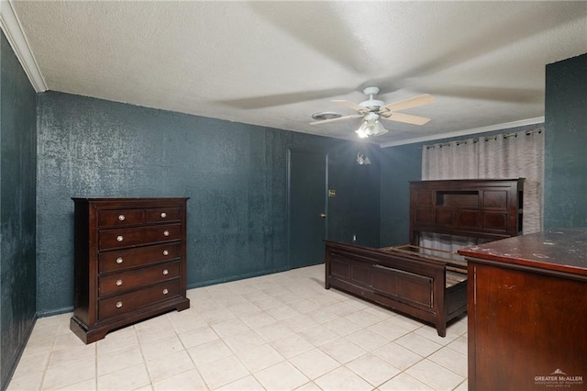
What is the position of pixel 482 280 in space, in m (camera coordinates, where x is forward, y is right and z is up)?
(1.13, 0.75, -0.34)

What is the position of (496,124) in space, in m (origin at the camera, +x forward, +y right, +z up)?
(4.40, 3.12, 1.09)

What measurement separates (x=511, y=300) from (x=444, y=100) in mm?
2729

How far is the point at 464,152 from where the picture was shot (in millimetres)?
4828

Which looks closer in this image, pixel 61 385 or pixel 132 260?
pixel 61 385

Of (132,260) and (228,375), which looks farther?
(132,260)

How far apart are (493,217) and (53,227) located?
216 inches

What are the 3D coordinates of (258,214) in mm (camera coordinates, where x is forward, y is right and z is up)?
(4469, -551, -294)

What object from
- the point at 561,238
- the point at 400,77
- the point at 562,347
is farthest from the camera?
the point at 400,77

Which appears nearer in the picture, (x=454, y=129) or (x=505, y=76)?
(x=505, y=76)

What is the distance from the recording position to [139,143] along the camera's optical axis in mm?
3477

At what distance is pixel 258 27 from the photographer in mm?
1816

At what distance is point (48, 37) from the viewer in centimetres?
194

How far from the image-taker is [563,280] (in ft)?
3.14

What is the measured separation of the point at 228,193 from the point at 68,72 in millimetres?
2224

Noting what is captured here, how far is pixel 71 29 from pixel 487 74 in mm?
3217

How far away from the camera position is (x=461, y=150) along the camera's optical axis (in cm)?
486

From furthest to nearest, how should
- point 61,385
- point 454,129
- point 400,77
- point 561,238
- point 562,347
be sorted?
1. point 454,129
2. point 400,77
3. point 61,385
4. point 561,238
5. point 562,347

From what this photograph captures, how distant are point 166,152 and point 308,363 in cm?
293

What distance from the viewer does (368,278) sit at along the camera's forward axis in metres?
3.28

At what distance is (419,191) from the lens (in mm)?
4969

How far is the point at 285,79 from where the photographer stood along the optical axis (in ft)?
8.63

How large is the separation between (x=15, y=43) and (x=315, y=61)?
210cm
